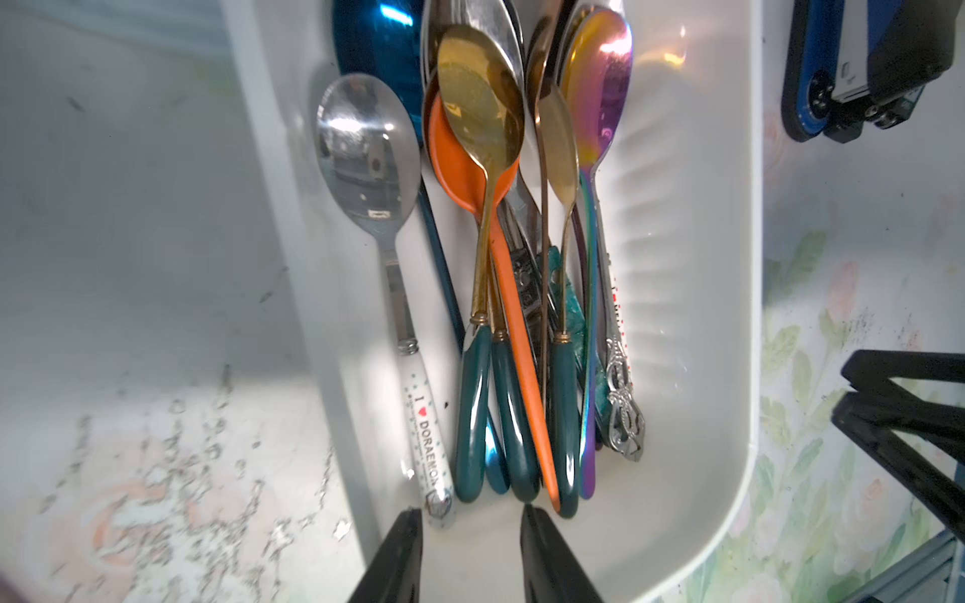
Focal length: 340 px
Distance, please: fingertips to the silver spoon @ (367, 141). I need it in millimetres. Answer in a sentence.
It's 118 mm.

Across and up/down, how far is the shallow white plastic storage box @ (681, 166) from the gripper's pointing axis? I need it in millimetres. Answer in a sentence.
You'd move 92 mm right and 77 mm up.

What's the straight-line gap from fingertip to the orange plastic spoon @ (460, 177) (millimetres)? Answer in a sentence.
Distance is 106 mm.

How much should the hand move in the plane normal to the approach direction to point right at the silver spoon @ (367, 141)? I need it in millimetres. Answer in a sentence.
Go 38 mm left and 86 mm up.

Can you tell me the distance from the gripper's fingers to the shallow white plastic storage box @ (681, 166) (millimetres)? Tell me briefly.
My estimate: 155 mm.

